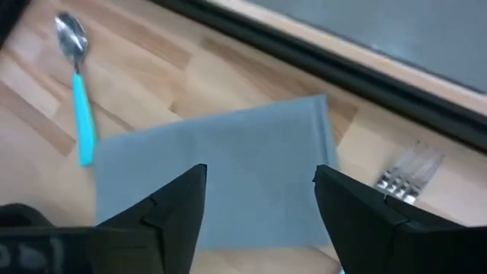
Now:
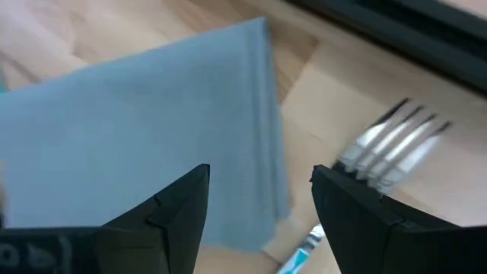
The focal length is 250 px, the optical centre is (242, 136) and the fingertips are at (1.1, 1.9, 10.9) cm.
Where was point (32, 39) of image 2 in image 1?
[133, 100]
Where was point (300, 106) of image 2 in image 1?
[349, 149]
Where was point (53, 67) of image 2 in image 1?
[150, 120]
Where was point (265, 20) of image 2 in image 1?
[326, 96]
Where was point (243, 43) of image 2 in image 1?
[309, 109]
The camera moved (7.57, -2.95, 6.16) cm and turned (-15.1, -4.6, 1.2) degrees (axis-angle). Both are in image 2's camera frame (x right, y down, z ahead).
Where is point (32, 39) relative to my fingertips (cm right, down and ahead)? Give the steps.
Same point in image 1: (133, 100)
Lens distortion: small
Without the rotation = (133, 100) rotated by (15.1, 4.6, -1.2) degrees = (148, 33)
Shift in x = 148 - 32 = 116 px
Pixels from centre = 148 - 242 = -94 px
Depth = (focal length * move right - pixels from centre * move ahead) / shift = (250 * 7.57 - (-94) * 6.16) / 116 = (1892.5 - (-579.04)) / 116 = 2471.54 / 116 = 21.3 cm
Right of the camera ≈ -18.1 cm
Down from the camera ≈ -8.3 cm
Offset = (right, down, depth) - fingertips = (-18.1, -8.3, 21.3) - (1.1, 1.9, 10.9) = (-19.2, -10.2, 10.4) cm
Between the fingers? no
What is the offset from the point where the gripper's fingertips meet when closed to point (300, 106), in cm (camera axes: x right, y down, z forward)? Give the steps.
Same point in image 1: (349, 149)
Lens distortion: small
Without the rotation = (349, 149) rotated by (15.1, 4.6, -1.2) degrees = (376, 79)
Shift in x = 376 - 300 = 76 px
Pixels from centre = 376 - 242 = 134 px
Depth = (focal length * move right - pixels from centre * move ahead) / shift = (250 * 7.57 - 134 * 6.16) / 76 = (1892.5 - 825.44) / 76 = 1067.06 / 76 = 14.0 cm
Right of the camera = (x - centre x) * depth / focal length = (300 - 242) * 14.0 / 250 = 3.2 cm
Down from the camera = (y - centre y) * depth / focal length = (106 - 136) * 14.0 / 250 = -1.7 cm
Offset = (right, down, depth) - fingertips = (3.2, -1.7, 14.0) - (1.1, 1.9, 10.9) = (2.1, -3.6, 3.1) cm
Between the fingers? no
